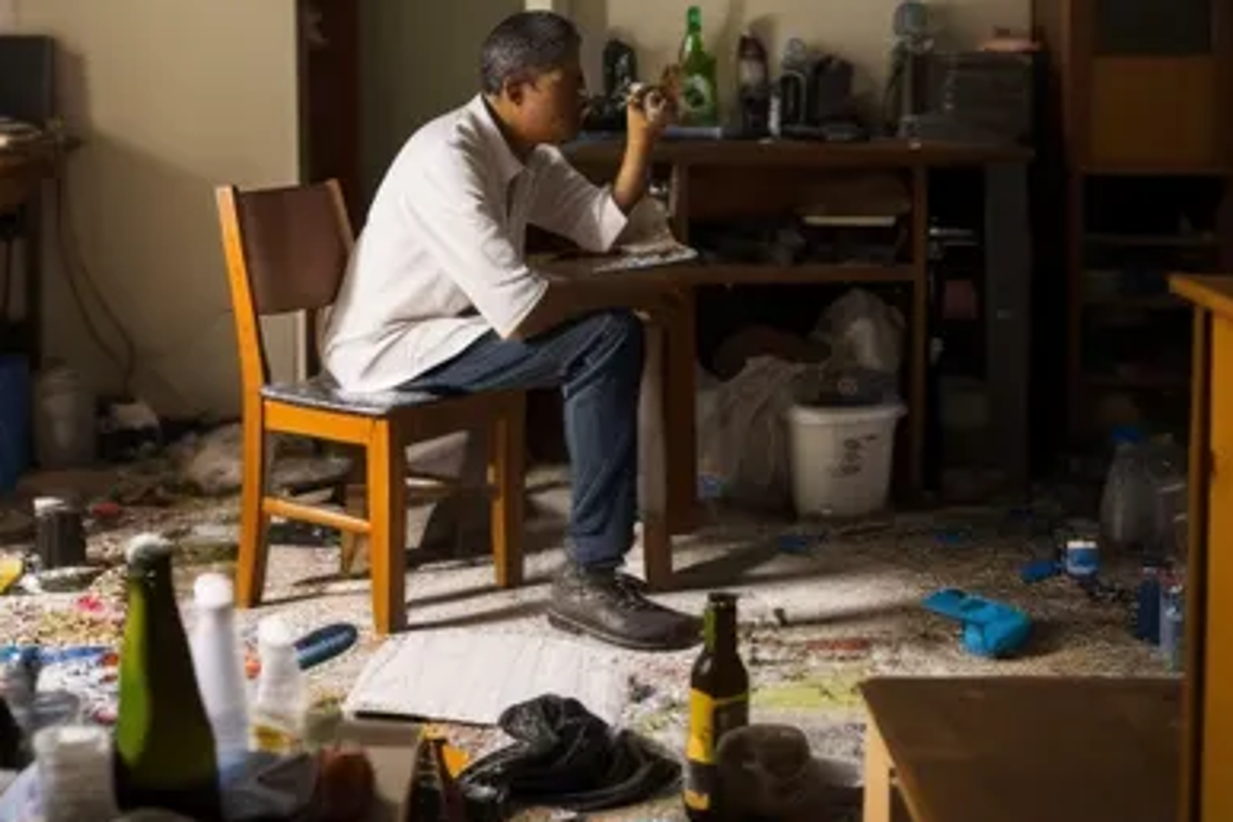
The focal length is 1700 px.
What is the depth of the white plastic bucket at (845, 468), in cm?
370.9
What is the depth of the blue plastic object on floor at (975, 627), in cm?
289.2
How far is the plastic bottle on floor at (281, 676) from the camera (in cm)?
170.4
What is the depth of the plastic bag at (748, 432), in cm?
384.8
